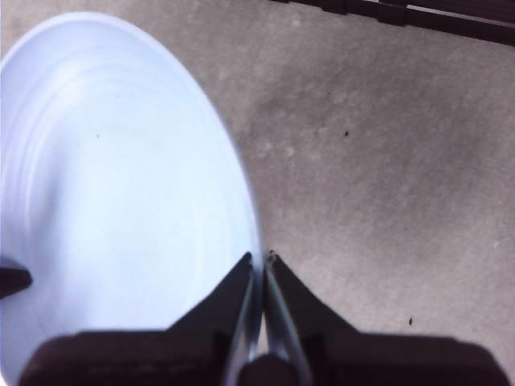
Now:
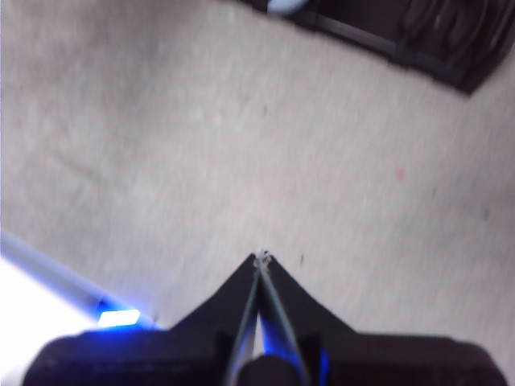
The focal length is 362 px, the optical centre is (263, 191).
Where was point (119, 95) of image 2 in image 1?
hidden
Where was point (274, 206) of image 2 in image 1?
[367, 256]
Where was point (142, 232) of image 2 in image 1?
hidden
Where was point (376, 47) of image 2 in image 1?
[495, 34]
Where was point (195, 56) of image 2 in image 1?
[259, 80]
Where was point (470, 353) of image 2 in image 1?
on the gripper
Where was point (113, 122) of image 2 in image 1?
hidden
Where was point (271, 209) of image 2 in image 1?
[363, 260]
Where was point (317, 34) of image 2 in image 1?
[408, 27]
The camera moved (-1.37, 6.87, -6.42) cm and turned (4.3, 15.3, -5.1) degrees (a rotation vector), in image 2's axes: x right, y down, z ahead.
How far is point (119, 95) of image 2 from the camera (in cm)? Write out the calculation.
In image 1: hidden, so can't triangulate
Estimated depth ≈ 42.8 cm
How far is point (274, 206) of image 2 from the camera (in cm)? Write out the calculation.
In image 1: (367, 256)
Lens distortion: small
Without the rotation = (367, 256) rotated by (-4.3, -15.3, 5.1) degrees = (261, 286)
Shift in y = 286 - 206 = 80 px
Pixels from centre = 286 - 191 = 95 px
Depth = (focal length * move down - pixels from centre * move ahead) / shift = (362 * 6.87 - 95 * (-6.42)) / 80 = (2486.94 - (-609.9)) / 80 = 3096.84 / 80 = 38.7 cm
